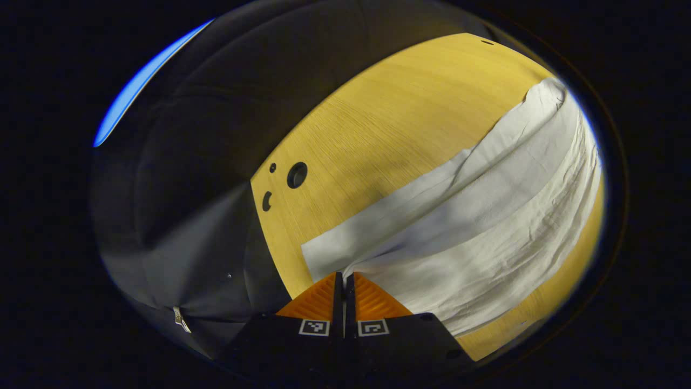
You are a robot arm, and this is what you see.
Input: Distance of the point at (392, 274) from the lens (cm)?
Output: about 16.3 cm
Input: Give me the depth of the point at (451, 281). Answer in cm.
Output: about 13.6 cm
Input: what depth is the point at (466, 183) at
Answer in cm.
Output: about 15.5 cm
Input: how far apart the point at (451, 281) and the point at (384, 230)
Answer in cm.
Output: about 10.5 cm
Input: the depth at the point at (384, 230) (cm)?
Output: about 19.9 cm
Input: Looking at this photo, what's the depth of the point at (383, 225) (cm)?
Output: about 20.2 cm
